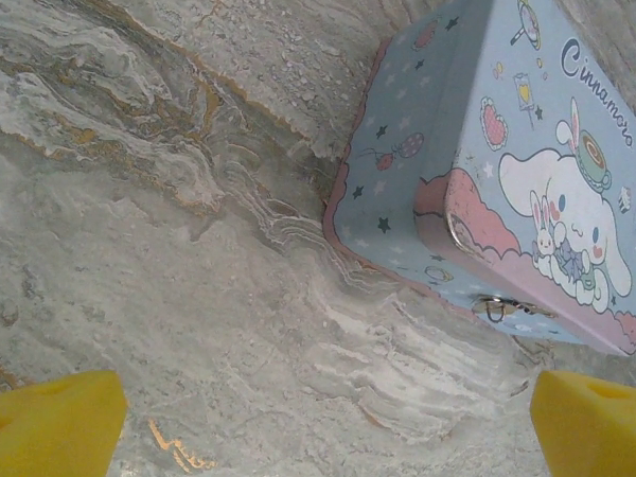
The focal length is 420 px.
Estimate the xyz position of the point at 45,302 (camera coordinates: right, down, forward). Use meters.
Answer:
(-0.088, 0.021, 0.134)

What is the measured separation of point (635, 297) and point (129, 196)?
0.25m

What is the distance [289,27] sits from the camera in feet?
0.63

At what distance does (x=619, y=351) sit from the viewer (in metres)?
0.21

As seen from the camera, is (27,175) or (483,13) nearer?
(27,175)

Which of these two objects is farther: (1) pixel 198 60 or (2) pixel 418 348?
(2) pixel 418 348

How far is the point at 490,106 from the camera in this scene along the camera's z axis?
5.97 inches

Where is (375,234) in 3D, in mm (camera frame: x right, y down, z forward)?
(23, -1, 169)

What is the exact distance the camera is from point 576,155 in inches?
7.41

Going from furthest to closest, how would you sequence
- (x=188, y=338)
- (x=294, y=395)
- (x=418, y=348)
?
1. (x=418, y=348)
2. (x=294, y=395)
3. (x=188, y=338)

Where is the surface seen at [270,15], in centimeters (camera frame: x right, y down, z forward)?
(-2.1, -10.1, 18.7)

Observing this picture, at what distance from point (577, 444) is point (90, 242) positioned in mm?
147

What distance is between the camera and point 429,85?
0.17 metres

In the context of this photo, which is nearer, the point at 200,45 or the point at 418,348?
the point at 200,45

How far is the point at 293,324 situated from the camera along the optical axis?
0.19 meters

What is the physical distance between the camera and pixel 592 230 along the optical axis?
0.20 metres

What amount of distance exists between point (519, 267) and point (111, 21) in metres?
0.18

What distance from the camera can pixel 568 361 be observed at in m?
0.33

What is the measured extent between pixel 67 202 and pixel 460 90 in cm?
14.4

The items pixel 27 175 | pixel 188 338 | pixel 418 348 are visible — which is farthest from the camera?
pixel 418 348

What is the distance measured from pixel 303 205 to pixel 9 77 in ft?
0.38

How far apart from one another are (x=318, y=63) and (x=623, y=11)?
0.42 meters

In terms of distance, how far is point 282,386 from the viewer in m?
0.18
